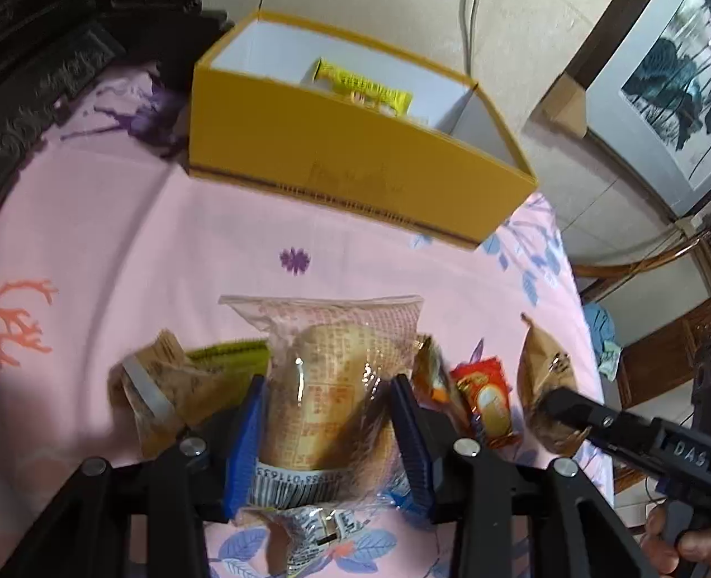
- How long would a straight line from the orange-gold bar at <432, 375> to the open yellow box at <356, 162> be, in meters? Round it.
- approx. 0.19 m
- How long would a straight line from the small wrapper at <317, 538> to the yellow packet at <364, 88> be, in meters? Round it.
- approx. 0.47 m
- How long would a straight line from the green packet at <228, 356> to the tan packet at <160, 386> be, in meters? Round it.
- approx. 0.05 m
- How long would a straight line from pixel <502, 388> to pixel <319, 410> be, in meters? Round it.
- approx. 0.23 m
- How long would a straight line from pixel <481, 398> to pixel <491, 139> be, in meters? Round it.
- approx. 0.30 m
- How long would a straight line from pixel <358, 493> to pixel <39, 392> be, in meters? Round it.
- approx. 0.22 m
